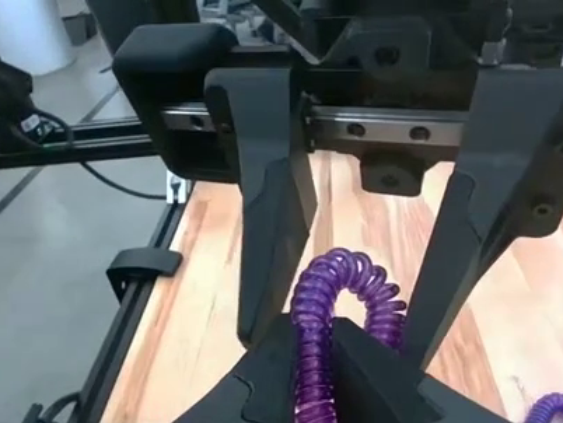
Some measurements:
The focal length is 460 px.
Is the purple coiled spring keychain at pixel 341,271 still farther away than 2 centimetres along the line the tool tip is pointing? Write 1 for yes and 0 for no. 0
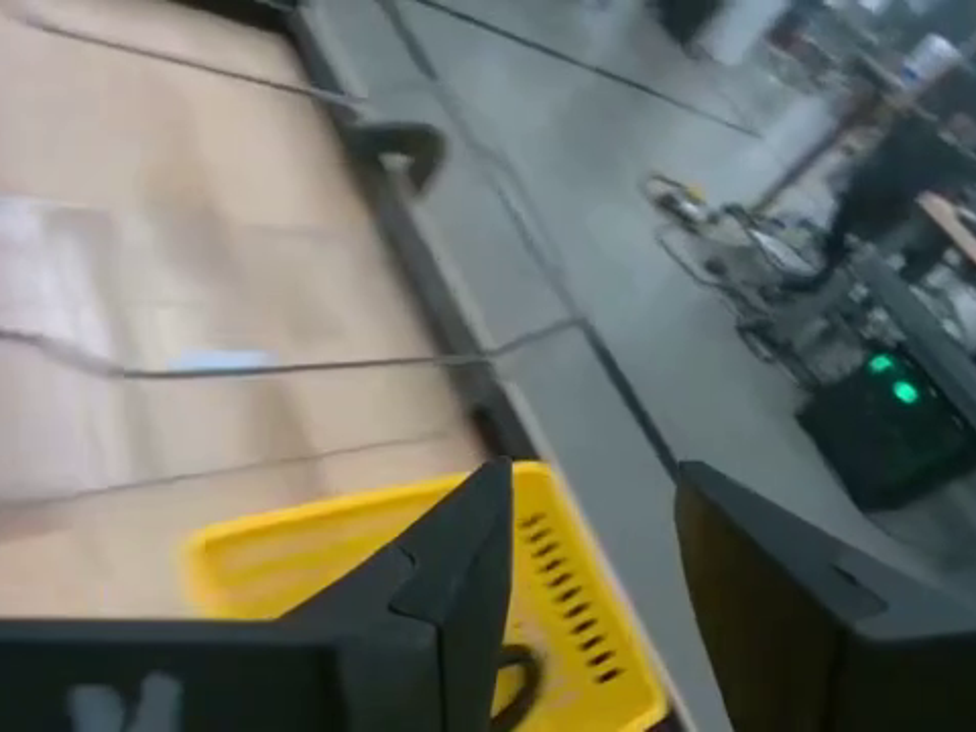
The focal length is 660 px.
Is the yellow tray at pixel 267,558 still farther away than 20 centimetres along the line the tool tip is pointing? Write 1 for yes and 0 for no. 0
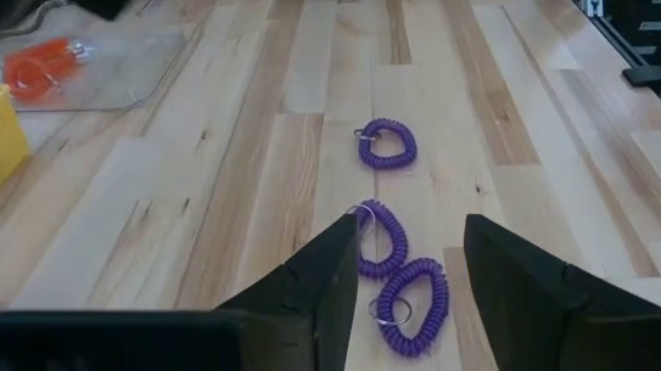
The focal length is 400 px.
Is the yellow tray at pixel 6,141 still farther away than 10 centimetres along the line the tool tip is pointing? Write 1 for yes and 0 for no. 1
